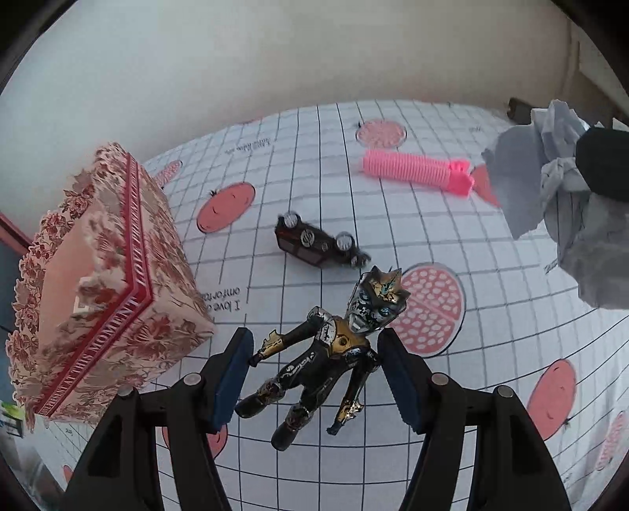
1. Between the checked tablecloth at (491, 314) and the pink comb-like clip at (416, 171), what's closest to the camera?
the checked tablecloth
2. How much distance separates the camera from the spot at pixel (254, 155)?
approx. 27.5 centimeters
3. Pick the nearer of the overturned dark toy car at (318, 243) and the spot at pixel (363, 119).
the overturned dark toy car at (318, 243)
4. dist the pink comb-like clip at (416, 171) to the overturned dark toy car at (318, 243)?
approx. 12.5 centimeters
